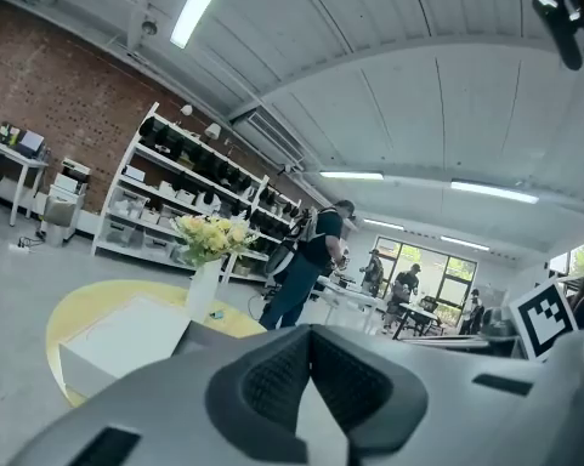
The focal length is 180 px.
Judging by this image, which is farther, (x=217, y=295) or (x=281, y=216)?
(x=281, y=216)

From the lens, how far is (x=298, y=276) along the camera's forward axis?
1.731 metres

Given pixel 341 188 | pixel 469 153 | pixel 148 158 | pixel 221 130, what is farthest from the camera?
pixel 341 188

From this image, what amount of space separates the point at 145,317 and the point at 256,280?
373.1 cm

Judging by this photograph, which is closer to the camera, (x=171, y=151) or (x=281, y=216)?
(x=171, y=151)

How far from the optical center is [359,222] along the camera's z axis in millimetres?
5166

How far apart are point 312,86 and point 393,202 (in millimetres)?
3011

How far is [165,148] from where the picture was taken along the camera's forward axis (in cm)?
205.9

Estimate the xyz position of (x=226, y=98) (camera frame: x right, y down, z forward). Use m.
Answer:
(-1.138, -2.262, 2.633)

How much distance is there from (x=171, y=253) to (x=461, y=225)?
18.135 ft

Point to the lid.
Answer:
(130, 335)

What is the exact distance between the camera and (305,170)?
3.821 meters

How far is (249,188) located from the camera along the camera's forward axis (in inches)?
117.53

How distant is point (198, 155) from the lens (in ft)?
7.427

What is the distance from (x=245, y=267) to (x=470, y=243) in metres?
4.866

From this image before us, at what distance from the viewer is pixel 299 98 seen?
2.156 meters

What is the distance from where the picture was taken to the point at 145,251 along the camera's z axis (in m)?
2.017

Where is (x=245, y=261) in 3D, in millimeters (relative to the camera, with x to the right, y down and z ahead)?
(-886, 545, 3447)
